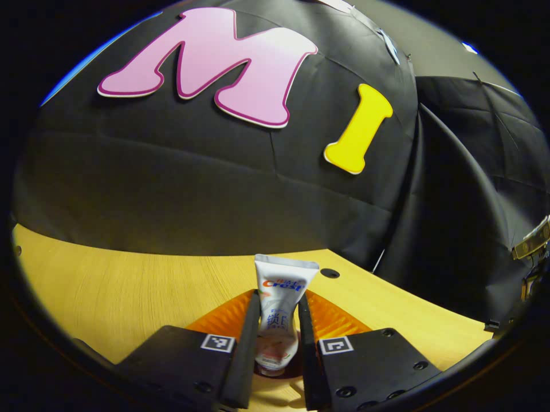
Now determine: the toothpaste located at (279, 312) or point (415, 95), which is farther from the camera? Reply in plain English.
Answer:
When the toothpaste located at (279, 312) and point (415, 95) are compared by camera distance, the farther is point (415, 95).
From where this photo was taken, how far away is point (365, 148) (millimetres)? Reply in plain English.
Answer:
The distance between the camera and point (365, 148) comes out to 460 millimeters.
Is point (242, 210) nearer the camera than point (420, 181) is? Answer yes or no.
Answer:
Yes.
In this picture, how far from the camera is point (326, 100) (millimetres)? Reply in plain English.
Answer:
The distance from the camera to point (326, 100) is 343 millimeters.
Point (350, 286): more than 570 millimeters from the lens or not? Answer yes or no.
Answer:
No.
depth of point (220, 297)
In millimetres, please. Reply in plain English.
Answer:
Relative to the camera, point (220, 297) sits at a depth of 274 millimeters.
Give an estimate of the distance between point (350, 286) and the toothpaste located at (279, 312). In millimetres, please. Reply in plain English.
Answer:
From point (350, 286) to the toothpaste located at (279, 312) it is 375 millimeters.
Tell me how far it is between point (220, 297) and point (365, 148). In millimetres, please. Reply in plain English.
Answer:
Straight-line distance, point (220, 297) to point (365, 148): 547 millimeters.
